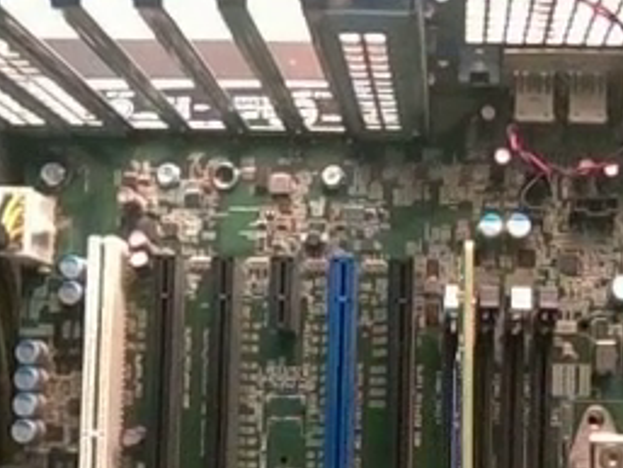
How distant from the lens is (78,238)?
355mm

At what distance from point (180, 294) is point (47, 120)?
73 mm

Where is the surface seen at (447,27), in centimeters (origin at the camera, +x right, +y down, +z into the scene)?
(4.2, -6.2, 29.8)

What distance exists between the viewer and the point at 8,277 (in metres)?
0.35

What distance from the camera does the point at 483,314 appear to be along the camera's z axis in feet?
1.03

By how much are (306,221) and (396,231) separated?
0.105ft

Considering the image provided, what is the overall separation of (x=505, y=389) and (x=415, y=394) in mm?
31

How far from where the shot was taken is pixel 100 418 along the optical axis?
327mm

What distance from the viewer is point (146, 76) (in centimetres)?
30.0

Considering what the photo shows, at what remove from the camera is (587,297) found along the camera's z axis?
0.33 m

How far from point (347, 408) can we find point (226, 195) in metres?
0.09

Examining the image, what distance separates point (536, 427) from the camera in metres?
0.32

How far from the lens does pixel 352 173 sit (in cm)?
34.7

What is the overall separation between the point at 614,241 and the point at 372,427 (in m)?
0.11

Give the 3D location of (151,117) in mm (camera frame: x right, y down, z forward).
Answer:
(-53, -38, 340)

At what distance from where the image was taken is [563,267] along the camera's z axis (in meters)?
0.33

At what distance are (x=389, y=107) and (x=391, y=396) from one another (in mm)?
96

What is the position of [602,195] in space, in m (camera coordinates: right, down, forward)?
(0.101, -0.014, 0.327)
